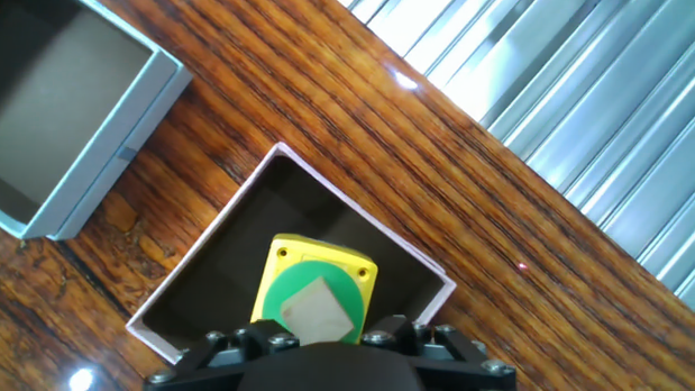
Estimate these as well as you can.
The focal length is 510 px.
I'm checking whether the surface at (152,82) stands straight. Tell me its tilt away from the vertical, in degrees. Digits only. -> 1
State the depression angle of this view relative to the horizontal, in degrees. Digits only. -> 87
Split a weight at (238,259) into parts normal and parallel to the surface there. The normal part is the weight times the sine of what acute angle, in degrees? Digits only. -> 88
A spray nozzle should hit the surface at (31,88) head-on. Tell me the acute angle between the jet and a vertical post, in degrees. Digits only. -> 2
